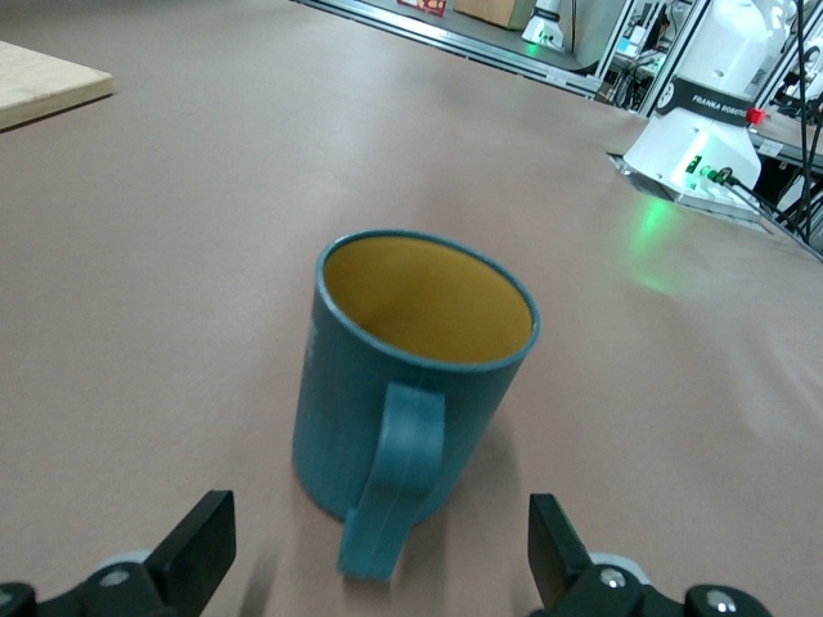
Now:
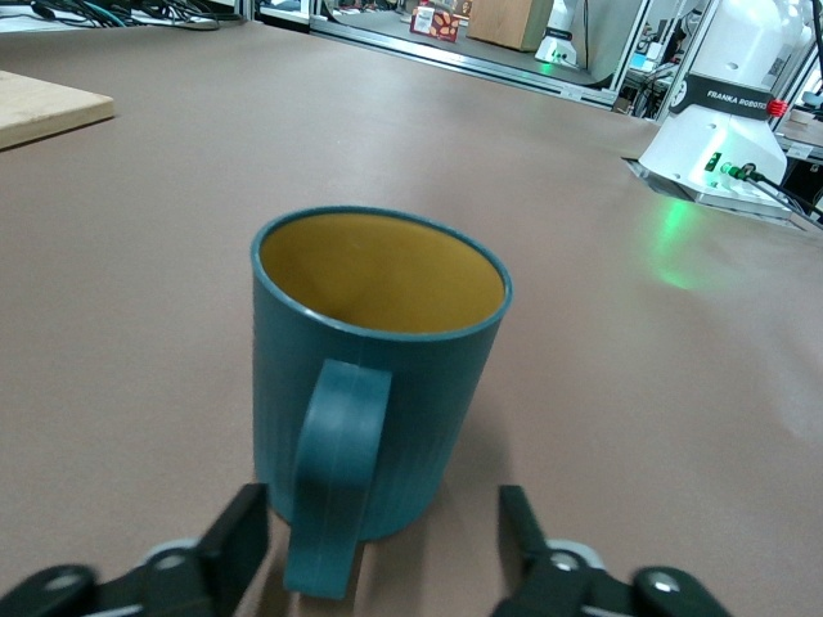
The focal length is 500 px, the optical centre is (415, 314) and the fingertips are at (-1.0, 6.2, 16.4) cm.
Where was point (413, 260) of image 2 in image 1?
[443, 279]
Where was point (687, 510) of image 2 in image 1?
[665, 502]
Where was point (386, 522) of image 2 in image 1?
[418, 514]
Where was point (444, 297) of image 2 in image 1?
[470, 314]
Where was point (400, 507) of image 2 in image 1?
[429, 501]
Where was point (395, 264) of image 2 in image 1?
[426, 281]
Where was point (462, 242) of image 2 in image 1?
[490, 267]
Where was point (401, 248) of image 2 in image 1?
[434, 268]
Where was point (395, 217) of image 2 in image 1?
[429, 241]
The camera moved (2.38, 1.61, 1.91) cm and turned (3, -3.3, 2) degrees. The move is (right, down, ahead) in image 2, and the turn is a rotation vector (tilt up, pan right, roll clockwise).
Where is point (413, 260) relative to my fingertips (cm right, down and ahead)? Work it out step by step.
Same point in image 1: (443, 279)
Lens distortion: small
Without the rotation = (443, 279) rotated by (-3, 3.3, -2) degrees = (471, 304)
Parallax in x = 471 − 413 = 58 px
Pixels from centre = 471 − 415 = 56 px
Depth = (focal length × move right − pixels from centre × move ahead) ÷ parallax = (500 × 2.38 − 56 × 1.91) ÷ 58 = (1190 − 106.96) ÷ 58 = 1083.04 ÷ 58 = 18.7 cm
Right of the camera = (x − centre x) × depth ÷ focal length = (413 − 415) × 18.7 ÷ 500 = -0.1 cm
Down from the camera = (y − centre y) × depth ÷ focal length = (260 − 314) × 18.7 ÷ 500 = -2.0 cm
From the fingertips = (right, down, depth) − fingertips = (-0.1, -2.0, 18.7) − (-1.0, 6.2, 16.4) = (0.9, -8.2, 2.3) cm
If I closed now, would that point be between the fingertips? no
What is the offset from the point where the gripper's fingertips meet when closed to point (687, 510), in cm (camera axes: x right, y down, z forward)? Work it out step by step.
Same point in image 1: (665, 502)
Lens distortion: small
Without the rotation = (665, 502) rotated by (-3, 3.3, -2) degrees = (715, 529)
Parallax in x = 715 − 687 = 28 px
Pixels from centre = 715 − 415 = 300 px
Depth = (focal length × move right − pixels from centre × move ahead) ÷ parallax = (500 × 2.38 − 300 × 1.91) ÷ 28 = (1190 − 573) ÷ 28 = 617 ÷ 28 = 22.0 cm
Right of the camera ≈ 12.1 cm
Down from the camera ≈ 8.8 cm
From the fingertips = (right, down, depth) − fingertips = (12.1, 8.8, 22.0) − (-1.0, 6.2, 16.4) = (13.1, 2.6, 5.6) cm
If I closed now, would that point be between the fingertips? no
